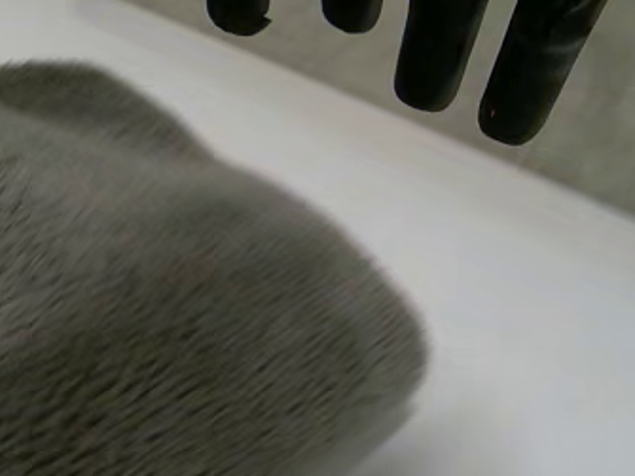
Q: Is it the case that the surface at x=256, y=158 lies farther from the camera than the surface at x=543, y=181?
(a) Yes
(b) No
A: b
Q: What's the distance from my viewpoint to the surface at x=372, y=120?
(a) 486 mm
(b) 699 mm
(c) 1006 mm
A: b
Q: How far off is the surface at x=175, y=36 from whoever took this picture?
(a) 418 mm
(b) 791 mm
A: b
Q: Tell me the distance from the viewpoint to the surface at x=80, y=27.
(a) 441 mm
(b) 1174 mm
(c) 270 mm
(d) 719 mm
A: d
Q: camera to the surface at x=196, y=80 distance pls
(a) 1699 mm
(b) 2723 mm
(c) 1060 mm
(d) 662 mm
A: d
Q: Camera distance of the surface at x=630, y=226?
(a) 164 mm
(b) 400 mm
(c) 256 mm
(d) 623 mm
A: d
